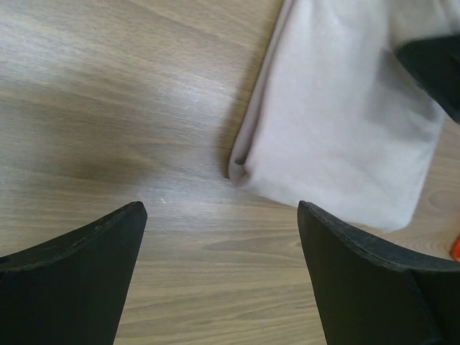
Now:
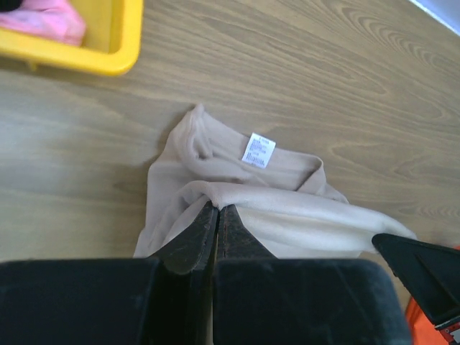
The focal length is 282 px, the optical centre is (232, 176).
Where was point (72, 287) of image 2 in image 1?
on the gripper
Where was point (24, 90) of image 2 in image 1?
out of view
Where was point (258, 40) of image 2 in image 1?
out of view
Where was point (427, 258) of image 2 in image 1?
moved
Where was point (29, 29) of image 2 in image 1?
out of view
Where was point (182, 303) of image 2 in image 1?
on the gripper
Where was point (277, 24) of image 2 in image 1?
out of view
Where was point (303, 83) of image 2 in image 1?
out of view
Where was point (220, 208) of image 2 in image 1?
on the gripper
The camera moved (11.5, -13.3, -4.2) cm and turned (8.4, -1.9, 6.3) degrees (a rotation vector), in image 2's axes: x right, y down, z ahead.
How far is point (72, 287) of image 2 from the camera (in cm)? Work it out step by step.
Match in image 1: it moves with the camera, so can't triangulate
Estimated depth ≈ 3.2 cm
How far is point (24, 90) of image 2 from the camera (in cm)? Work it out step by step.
Match in image 1: out of view, so can't triangulate
Estimated depth ≈ 20.6 cm
